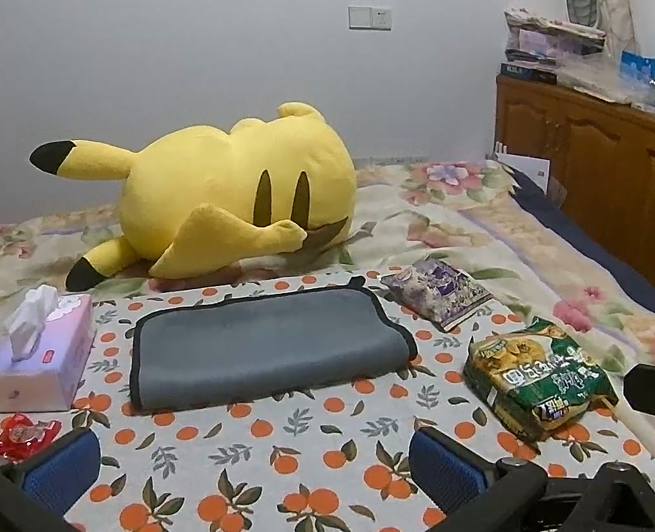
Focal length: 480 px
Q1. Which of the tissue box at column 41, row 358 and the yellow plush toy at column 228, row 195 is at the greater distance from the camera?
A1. the yellow plush toy

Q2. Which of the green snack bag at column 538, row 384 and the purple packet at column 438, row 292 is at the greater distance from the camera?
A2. the purple packet

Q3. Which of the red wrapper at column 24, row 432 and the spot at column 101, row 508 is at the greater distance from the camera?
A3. the red wrapper at column 24, row 432

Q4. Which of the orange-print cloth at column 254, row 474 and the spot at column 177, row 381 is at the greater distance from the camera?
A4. the spot at column 177, row 381

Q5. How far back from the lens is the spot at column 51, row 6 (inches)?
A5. 52.2 in

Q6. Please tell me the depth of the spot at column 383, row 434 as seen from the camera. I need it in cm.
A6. 42.6 cm

